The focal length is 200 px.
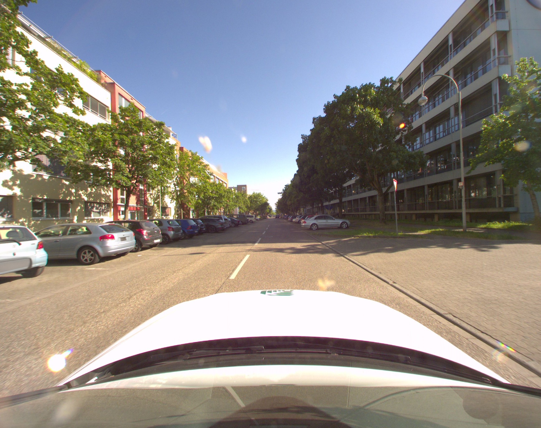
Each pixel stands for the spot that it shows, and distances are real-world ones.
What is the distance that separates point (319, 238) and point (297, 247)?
11.3 ft

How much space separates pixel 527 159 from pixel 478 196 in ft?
35.5

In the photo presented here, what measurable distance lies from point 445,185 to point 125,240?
96.3 ft

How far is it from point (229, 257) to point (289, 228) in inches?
677

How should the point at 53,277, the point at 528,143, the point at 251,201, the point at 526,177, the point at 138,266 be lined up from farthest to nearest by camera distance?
the point at 251,201 > the point at 526,177 > the point at 528,143 > the point at 138,266 > the point at 53,277

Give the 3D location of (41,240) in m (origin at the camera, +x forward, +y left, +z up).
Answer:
(5.60, 6.44, -0.74)

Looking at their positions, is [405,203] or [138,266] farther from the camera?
[405,203]

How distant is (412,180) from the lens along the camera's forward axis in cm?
2562

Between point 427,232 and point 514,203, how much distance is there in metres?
10.7

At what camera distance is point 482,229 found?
11.5 metres

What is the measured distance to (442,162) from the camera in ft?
80.9

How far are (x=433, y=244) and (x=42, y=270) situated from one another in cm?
1302

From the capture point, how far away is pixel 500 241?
7.83m

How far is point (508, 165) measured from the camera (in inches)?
430

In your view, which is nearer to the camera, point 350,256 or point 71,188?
point 350,256

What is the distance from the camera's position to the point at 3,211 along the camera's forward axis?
13.2 metres

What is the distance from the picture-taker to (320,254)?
309 inches

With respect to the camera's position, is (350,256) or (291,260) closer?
(291,260)

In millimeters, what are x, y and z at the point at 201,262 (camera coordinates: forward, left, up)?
(6786, 2451, -1648)

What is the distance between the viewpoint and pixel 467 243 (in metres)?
7.64

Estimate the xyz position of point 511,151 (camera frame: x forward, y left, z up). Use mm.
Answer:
(10829, -12664, 3250)

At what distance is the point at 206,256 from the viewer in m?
7.72

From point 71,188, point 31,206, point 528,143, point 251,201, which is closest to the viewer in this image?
point 528,143
